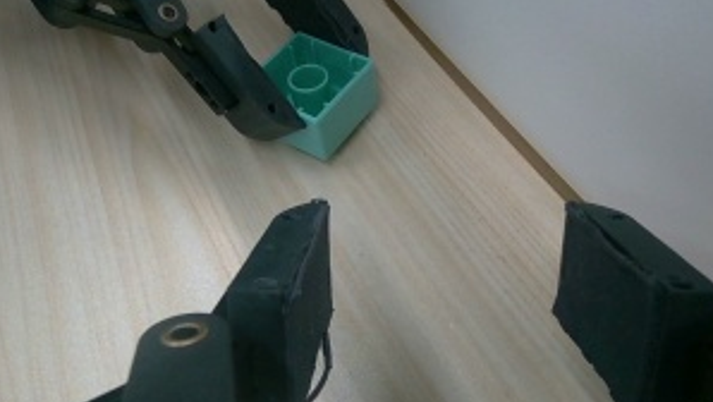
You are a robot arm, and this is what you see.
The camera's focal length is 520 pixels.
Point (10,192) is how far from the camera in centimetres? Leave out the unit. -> 18.6
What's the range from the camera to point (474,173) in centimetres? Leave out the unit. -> 16.8
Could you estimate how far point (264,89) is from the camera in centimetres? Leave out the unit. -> 15.5
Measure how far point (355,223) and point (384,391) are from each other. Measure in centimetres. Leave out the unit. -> 5.2
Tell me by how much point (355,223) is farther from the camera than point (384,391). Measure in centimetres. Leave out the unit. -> 2.9
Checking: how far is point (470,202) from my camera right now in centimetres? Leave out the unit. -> 16.2
